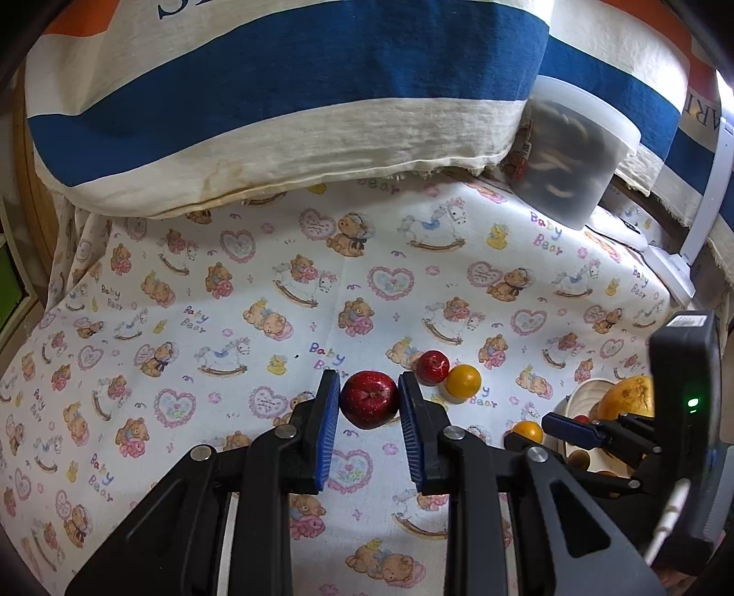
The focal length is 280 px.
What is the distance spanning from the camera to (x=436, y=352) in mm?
225

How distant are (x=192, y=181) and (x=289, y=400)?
163 mm

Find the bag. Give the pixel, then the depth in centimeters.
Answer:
(275,106), 11.5 centimeters

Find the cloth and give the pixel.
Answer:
(257,284)

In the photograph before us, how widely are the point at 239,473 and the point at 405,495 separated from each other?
0.441 feet

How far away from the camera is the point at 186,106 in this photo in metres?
0.106

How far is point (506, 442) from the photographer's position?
169 millimetres

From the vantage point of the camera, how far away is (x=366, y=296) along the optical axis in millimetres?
235

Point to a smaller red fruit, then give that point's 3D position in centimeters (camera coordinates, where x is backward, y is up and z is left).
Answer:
(432, 367), at (-21.8, -4.9, -5.4)

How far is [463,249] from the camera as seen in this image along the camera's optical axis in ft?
0.624

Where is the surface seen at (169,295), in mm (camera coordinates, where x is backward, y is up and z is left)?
(-237, 10, 199)

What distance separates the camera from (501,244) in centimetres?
18.2

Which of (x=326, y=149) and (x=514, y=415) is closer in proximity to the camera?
(x=326, y=149)

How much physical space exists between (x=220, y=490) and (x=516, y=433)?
7.41 inches

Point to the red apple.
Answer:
[369, 399]

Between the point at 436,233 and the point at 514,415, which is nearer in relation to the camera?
the point at 436,233

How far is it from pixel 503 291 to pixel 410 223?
0.098 meters

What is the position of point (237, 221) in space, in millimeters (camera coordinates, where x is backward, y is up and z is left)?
(-204, 68, 103)

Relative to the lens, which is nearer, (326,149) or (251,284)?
(326,149)

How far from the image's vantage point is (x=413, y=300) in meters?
0.232

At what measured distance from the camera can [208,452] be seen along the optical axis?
0.212ft
